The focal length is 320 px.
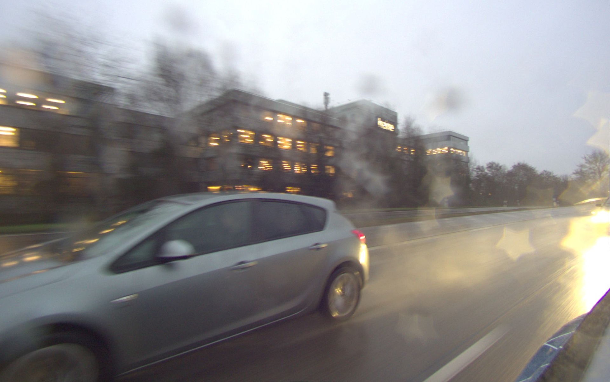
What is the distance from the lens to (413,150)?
46877mm

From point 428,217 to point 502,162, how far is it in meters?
74.0

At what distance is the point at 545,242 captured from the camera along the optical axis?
9.25 meters

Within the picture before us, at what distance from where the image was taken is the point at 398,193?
4273 centimetres

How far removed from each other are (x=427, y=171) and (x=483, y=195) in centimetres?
1982

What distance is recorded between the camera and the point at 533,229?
1247 cm

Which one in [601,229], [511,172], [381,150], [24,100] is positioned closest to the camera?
[601,229]

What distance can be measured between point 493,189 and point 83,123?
72.5 m

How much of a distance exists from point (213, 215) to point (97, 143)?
19.1 metres

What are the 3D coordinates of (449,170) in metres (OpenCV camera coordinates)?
(26.33, -2.93, 55.91)

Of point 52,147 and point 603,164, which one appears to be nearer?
point 52,147

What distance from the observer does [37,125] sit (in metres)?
15.2

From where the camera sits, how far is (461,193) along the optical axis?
5570 cm

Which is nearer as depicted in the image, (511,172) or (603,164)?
(603,164)

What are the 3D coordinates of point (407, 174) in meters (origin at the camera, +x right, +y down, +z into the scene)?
(14.16, -1.69, 42.02)

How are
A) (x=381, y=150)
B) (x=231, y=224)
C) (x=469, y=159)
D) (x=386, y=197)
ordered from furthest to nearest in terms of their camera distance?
1. (x=469, y=159)
2. (x=386, y=197)
3. (x=381, y=150)
4. (x=231, y=224)

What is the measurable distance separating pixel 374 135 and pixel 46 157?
95.5ft

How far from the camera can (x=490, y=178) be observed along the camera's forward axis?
7004cm

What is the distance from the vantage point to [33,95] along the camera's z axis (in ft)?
46.3

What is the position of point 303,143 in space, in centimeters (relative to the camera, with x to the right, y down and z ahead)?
(27, -454, 3387)

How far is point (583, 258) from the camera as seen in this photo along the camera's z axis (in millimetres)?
7115

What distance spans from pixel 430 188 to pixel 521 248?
44.6 meters

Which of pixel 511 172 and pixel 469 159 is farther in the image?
pixel 511 172
